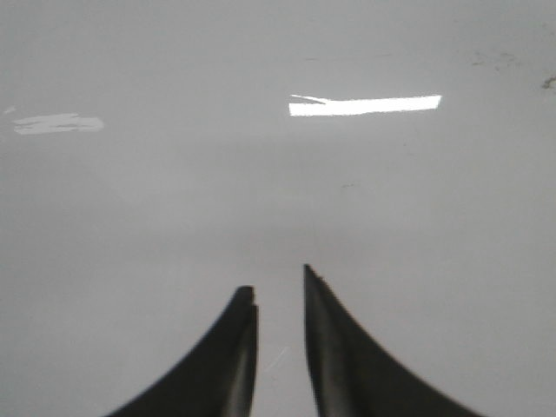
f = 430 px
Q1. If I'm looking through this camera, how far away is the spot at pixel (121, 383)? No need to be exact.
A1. 39 centimeters

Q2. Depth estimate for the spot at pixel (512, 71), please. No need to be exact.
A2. 31 centimeters

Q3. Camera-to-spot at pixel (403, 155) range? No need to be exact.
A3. 33 centimeters

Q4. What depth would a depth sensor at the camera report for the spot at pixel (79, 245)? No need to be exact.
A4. 38 centimeters

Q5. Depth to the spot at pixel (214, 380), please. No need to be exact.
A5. 7 centimeters

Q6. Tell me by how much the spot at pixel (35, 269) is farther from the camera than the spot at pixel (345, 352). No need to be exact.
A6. 31 centimeters

